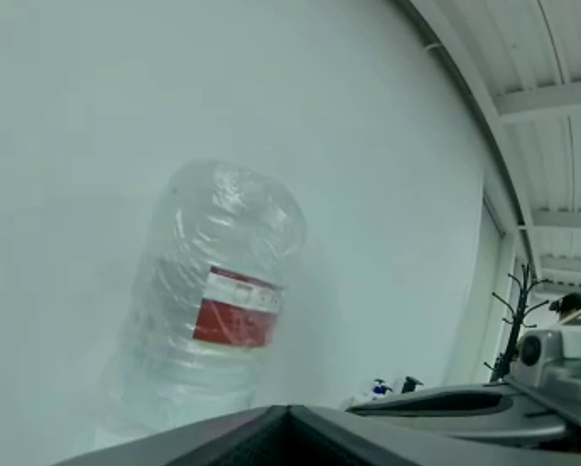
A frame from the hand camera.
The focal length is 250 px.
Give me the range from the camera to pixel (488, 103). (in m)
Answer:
approx. 1.401 m
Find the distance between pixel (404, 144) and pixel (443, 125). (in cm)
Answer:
approx. 50.8 cm
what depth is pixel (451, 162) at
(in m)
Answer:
approx. 1.316 m
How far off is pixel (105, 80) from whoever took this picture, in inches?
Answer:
approx. 17.9 in
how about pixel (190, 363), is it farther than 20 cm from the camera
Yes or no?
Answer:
yes
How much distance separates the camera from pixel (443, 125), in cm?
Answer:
approx. 129.0 cm
